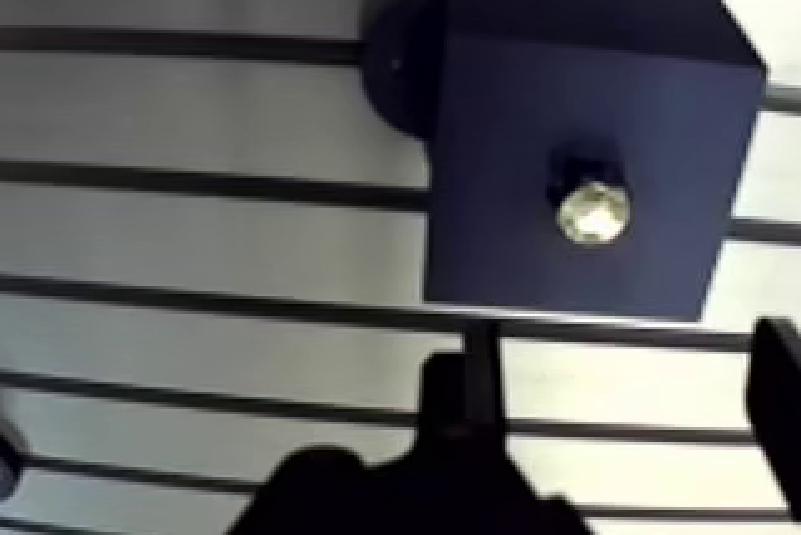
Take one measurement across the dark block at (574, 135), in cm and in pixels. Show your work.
Real size: about 7.3 cm
Endpoints: (434, 124), (744, 149)
Apparent size = sqrt((744 - 434)^2 + (149 - 124)^2) = 311 px
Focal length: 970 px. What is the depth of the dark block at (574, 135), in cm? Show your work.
Depth = focal length * real size / apparent size = 970 * 7.3 / 311 = 22.8 cm
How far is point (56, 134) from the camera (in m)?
0.30
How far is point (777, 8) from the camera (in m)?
0.27
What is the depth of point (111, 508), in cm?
40.9
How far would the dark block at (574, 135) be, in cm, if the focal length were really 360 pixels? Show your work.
Depth = focal length * real size / apparent size = 360 * 7.3 / 311 = 8.5 cm
